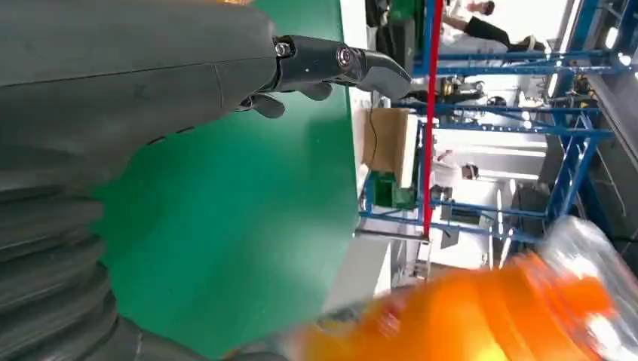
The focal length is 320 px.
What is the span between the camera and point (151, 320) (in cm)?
35.5

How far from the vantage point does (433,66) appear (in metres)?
2.44

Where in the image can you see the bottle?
(483, 316)

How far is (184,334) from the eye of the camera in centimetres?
40.3

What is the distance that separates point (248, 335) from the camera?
0.55m

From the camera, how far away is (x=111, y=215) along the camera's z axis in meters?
0.30
